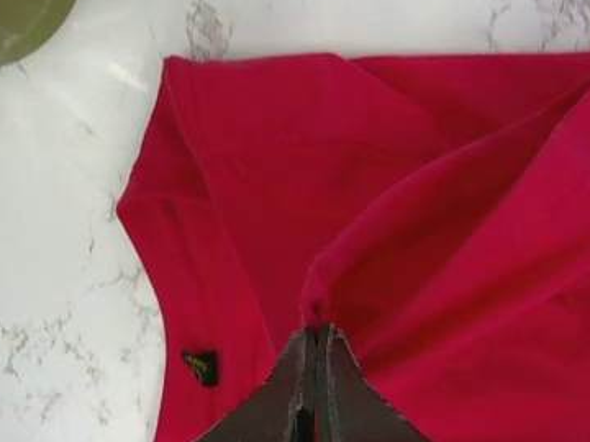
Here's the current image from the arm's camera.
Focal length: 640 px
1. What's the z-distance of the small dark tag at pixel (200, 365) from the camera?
0.288 meters, roughly.
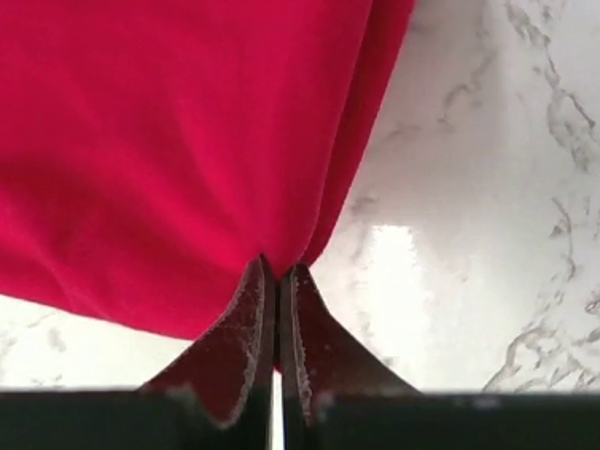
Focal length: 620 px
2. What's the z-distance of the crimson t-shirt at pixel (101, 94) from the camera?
0.205 meters, roughly.
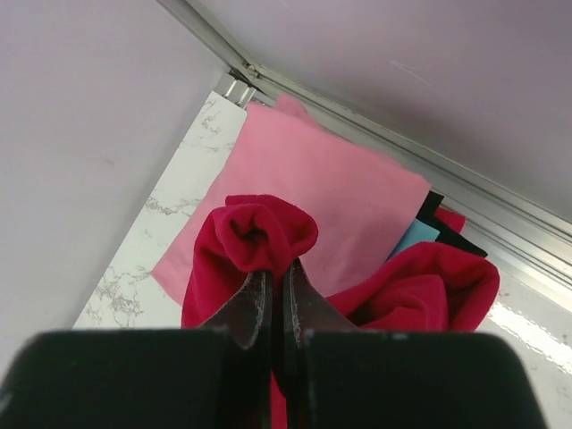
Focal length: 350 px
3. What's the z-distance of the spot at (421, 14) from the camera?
0.183 meters, roughly.
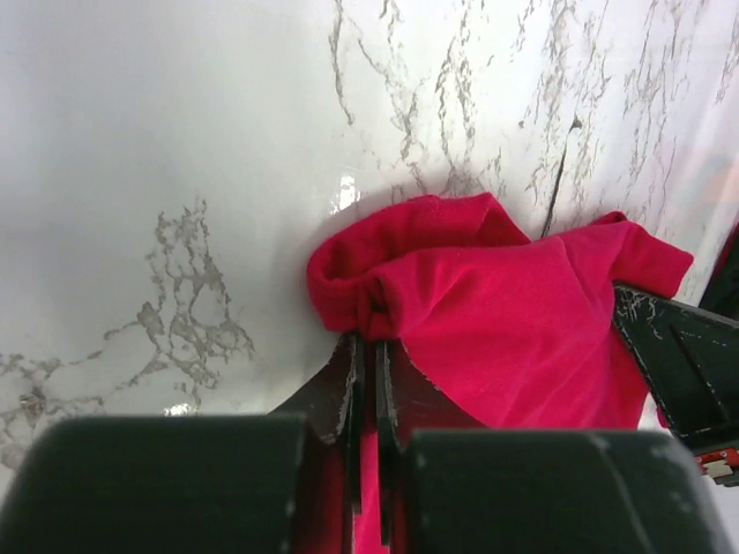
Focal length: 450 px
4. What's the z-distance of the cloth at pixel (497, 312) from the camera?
0.157 meters, roughly.
